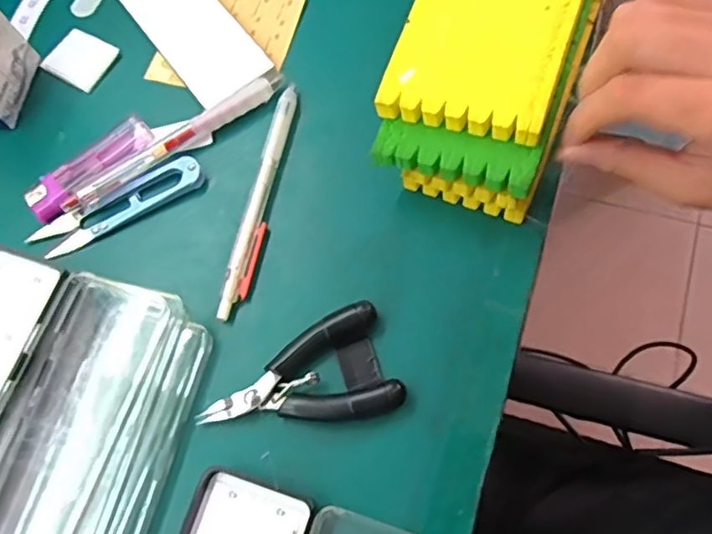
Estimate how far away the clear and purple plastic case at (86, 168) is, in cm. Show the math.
Opposite edges: (31, 211), (144, 122)
Actual span across the view ≈ 8.2 cm
Span in the image = √((144 - 31)² + (211 - 122)²) = 144 px
Focal length ≈ 610 px
Distance = focal length × actual span / span in the image = 610 × 8.2 / 144 = 34.7 cm
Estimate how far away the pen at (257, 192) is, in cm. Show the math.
Opposite edges: (294, 85), (222, 321)
Actual span across the view ≈ 13.5 cm
Span in the image = √((294 - 222)² + (321 - 85)²) = 247 px
Distance = focal length × actual span / span in the image = 610 × 13.5 / 247 = 33.3 cm
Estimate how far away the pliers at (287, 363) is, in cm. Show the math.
Opposite edges: (196, 423), (373, 306)
Actual span across the view ≈ 10.2 cm
Span in the image = √((373 - 196)² + (423 - 306)²) = 212 px
Distance = focal length × actual span / span in the image = 610 × 10.2 / 212 = 29.3 cm
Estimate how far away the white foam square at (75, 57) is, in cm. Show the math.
Opposite edges: (55, 46), (105, 74)
Actual span across the view ≈ 3.5 cm
Span in the image = √((105 - 55)² + (74 - 46)²) = 57 px
Distance = focal length × actual span / span in the image = 610 × 3.5 / 57 = 37.5 cm
